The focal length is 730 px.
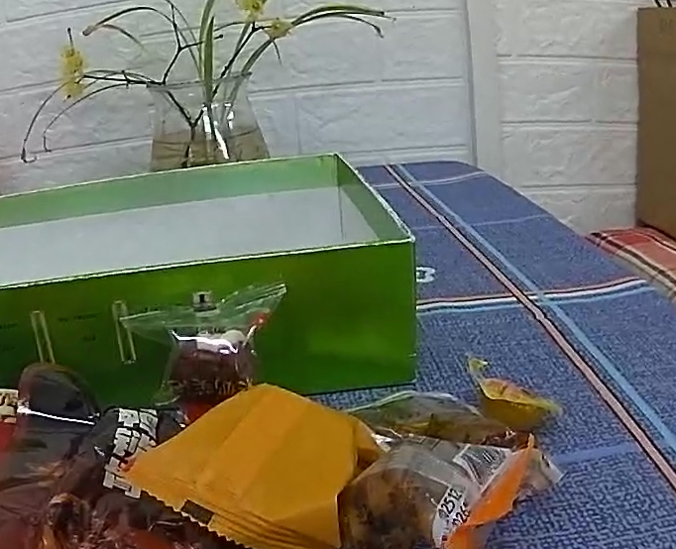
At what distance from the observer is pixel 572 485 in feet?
0.88

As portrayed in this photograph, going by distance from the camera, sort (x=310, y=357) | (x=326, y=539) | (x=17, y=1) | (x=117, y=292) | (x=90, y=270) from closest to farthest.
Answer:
1. (x=326, y=539)
2. (x=117, y=292)
3. (x=310, y=357)
4. (x=90, y=270)
5. (x=17, y=1)

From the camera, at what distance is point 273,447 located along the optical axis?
229 mm

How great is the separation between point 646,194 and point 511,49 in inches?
9.28

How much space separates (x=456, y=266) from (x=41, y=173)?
1.628 ft

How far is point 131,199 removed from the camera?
0.50 metres

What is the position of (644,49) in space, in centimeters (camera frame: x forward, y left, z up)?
(79.3, -36.9, 26.9)

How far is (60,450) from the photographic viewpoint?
0.23 metres

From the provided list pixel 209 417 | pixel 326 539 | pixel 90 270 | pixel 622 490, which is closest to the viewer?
pixel 326 539

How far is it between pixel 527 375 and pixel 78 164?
587mm

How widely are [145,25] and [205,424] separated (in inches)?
23.93

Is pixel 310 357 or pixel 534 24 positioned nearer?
pixel 310 357

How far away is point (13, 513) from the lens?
196 mm

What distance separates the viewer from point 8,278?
0.50 m

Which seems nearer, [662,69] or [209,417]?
[209,417]

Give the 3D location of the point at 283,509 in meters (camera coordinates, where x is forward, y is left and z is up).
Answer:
(0.209, 0.015, -0.069)

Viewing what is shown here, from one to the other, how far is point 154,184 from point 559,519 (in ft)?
1.18

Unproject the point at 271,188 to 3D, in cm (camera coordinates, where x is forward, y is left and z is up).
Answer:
(51.5, 4.6, 6.0)

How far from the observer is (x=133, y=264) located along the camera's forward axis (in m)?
0.52

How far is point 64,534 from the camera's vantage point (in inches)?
7.75

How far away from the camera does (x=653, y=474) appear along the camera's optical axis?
27.1 centimetres

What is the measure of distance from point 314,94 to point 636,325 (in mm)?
484

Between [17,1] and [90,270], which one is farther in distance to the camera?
[17,1]
